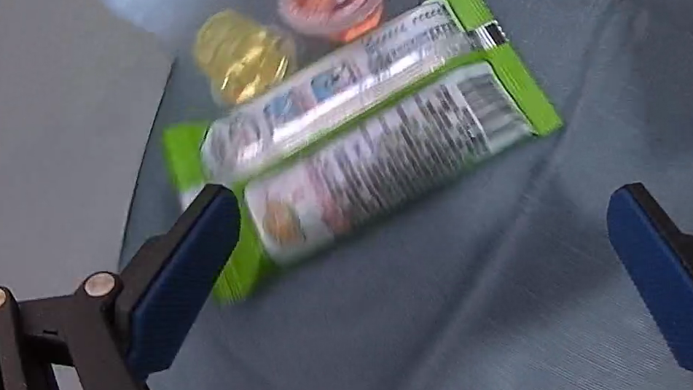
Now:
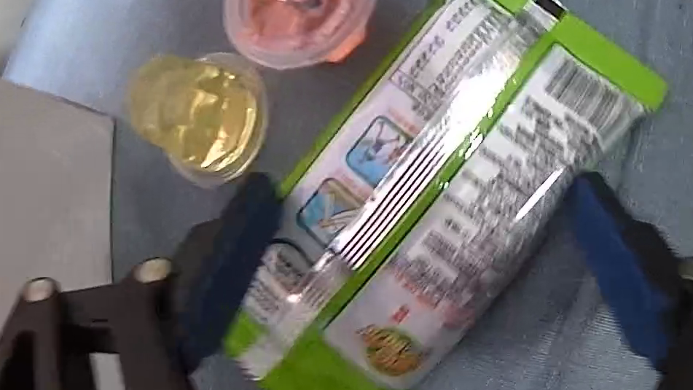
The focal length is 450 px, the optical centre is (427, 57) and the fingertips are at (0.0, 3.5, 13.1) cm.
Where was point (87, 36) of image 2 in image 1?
out of view
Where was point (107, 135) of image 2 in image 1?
[168, 65]
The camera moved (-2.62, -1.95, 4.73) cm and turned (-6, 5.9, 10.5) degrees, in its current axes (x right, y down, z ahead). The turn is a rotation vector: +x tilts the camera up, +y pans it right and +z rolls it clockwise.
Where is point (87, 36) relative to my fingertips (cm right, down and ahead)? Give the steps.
In image 1: out of view, so can't triangulate
Estimated depth ≈ 16.4 cm
Right of the camera ≈ -15.7 cm
Down from the camera ≈ -1.0 cm
Offset = (right, down, depth) − fingertips = (-15.7, -1.0, 16.4) − (0.0, 3.5, 13.1) = (-15.7, -4.5, 3.3) cm
Between the fingers? no
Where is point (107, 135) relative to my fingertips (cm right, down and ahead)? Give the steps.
In image 1: (168, 65)
Lens distortion: too large to triangulate
Estimated depth ≈ 14.4 cm
Right of the camera ≈ -12.8 cm
Down from the camera ≈ 3.1 cm
Offset = (right, down, depth) − fingertips = (-12.8, 3.1, 14.4) − (0.0, 3.5, 13.1) = (-12.8, -0.4, 1.3) cm
Between the fingers? no
